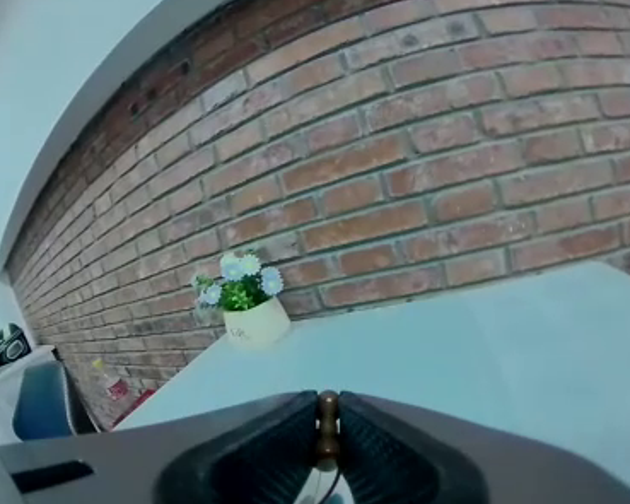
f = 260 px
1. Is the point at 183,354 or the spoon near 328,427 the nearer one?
the spoon near 328,427
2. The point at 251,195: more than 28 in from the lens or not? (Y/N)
N
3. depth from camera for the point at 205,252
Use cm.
about 57.5 cm
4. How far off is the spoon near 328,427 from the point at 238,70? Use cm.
about 59.3 cm
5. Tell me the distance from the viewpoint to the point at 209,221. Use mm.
about 553 mm
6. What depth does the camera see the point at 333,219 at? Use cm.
about 46.6 cm
